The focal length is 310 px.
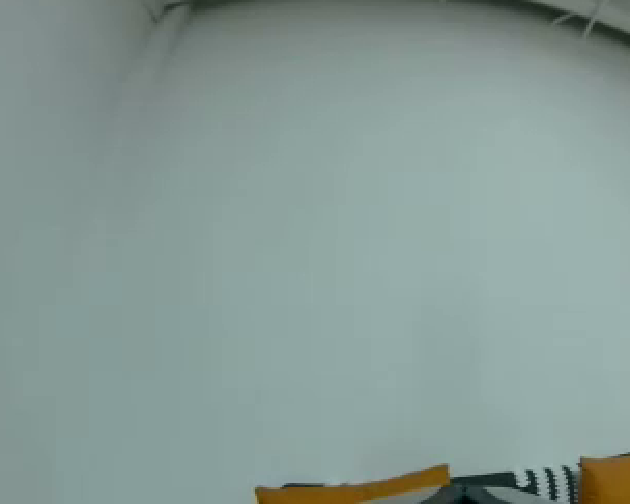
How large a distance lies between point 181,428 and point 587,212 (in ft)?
5.30

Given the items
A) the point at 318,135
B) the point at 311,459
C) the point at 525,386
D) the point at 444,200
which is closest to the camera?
the point at 525,386

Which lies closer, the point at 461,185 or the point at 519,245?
the point at 519,245

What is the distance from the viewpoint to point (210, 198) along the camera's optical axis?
1.21 metres

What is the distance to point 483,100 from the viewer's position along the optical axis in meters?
1.09

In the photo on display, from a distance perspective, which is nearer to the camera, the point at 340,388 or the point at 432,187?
the point at 340,388

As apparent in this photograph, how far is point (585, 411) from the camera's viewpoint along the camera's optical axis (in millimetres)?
648

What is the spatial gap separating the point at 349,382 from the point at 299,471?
1.073ft

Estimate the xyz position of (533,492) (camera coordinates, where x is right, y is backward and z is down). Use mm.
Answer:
(580, -572, 701)

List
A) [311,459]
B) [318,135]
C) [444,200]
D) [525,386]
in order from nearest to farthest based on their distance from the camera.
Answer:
[525,386]
[311,459]
[444,200]
[318,135]

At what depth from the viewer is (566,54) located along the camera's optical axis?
43.68 inches

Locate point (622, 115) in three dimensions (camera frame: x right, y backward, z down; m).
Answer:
(1.252, -0.950, -0.740)

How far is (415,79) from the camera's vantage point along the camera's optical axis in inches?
46.63

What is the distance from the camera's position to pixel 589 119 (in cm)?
97.6

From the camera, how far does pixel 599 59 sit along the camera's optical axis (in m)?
1.07

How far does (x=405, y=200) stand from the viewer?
1.03 metres

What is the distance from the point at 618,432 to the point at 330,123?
5.030 feet

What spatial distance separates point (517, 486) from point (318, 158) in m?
1.26

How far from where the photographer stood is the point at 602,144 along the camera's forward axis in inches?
36.56

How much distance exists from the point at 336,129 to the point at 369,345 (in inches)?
30.19

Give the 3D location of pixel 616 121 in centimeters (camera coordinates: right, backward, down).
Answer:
(120.2, -94.7, -68.9)

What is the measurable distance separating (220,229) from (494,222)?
3.010ft
